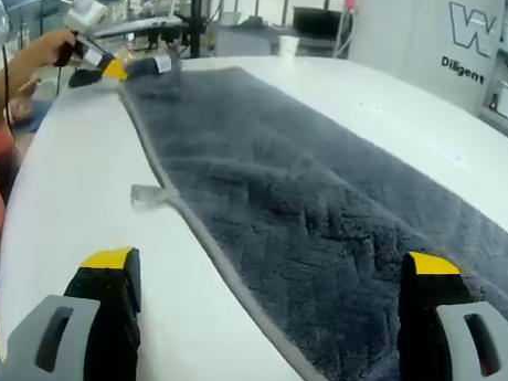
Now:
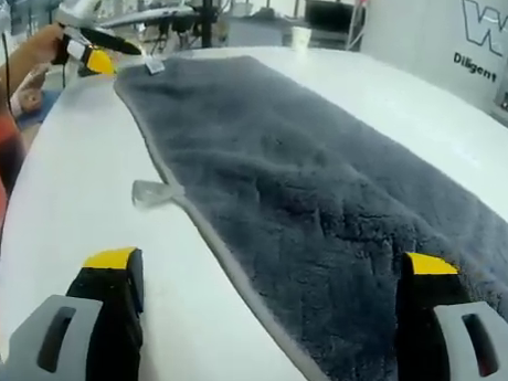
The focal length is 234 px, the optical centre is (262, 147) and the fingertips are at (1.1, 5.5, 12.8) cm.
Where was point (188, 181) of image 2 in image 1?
[183, 185]
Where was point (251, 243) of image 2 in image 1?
[239, 240]
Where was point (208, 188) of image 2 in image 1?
[201, 191]
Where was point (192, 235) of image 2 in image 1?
[186, 235]
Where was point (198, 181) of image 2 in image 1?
[192, 185]
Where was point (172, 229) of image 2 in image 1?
[167, 229]
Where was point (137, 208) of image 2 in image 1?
[134, 209]
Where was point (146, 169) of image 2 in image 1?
[143, 173]
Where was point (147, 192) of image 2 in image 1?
[144, 195]
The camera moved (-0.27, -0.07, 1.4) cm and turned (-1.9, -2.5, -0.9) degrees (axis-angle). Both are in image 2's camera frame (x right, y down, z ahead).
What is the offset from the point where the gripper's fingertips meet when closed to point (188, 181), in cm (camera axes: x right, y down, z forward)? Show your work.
In image 1: (183, 185)
Lens distortion: small
Corrected for the turn = (183, 185) rotated by (1.9, 2.5, 0.9) degrees = (194, 175)
Parallax in x = 194 − 188 = 6 px, too small to triangulate
Depth ≈ 18.0 cm
Right of the camera ≈ -6.0 cm
Down from the camera ≈ 2.7 cm
Offset = (right, down, depth) − fingertips = (-6.0, 2.7, 18.0) − (1.1, 5.5, 12.8) = (-7.1, -2.8, 5.2) cm
Between the fingers? no
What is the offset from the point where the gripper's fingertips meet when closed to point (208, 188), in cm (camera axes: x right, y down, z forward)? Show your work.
In image 1: (201, 191)
Lens distortion: small
Corrected for the turn = (201, 191) rotated by (1.9, 2.5, 0.9) degrees = (211, 182)
Parallax in y = 182 − 188 = -6 px, too small to triangulate
Depth ≈ 17.6 cm
Right of the camera ≈ -4.2 cm
Down from the camera ≈ 3.2 cm
Offset = (right, down, depth) − fingertips = (-4.2, 3.2, 17.6) − (1.1, 5.5, 12.8) = (-5.3, -2.3, 4.8) cm
Between the fingers? no
